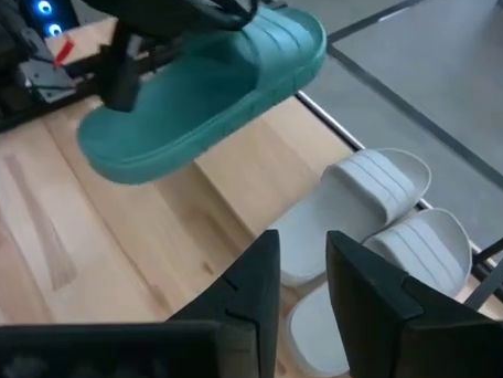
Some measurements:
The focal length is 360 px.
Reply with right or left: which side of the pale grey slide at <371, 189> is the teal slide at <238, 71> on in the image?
left
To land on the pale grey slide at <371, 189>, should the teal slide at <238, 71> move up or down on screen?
down
